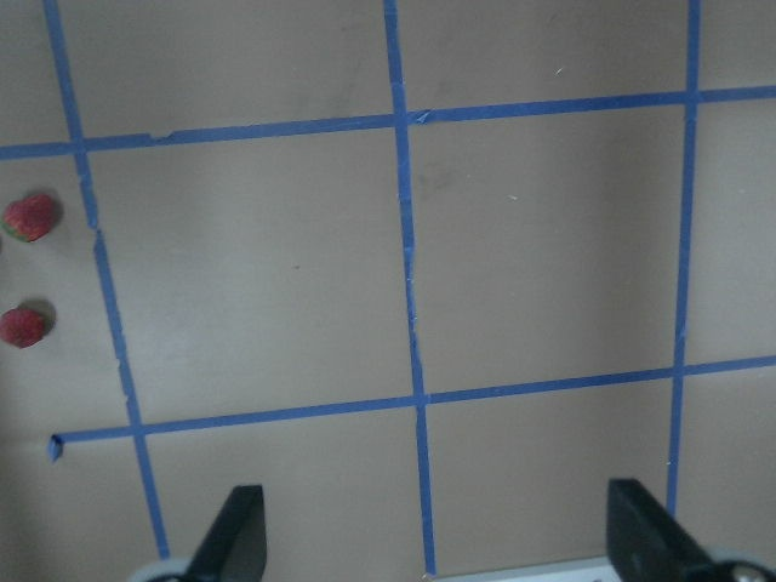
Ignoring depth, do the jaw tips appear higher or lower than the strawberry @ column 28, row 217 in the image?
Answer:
Lower
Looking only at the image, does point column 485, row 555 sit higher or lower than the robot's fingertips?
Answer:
Lower
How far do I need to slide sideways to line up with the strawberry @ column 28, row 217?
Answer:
Left: 10.8 inches
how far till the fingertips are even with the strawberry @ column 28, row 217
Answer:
9.9 inches
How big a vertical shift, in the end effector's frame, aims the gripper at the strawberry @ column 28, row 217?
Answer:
Up: 3.4 inches
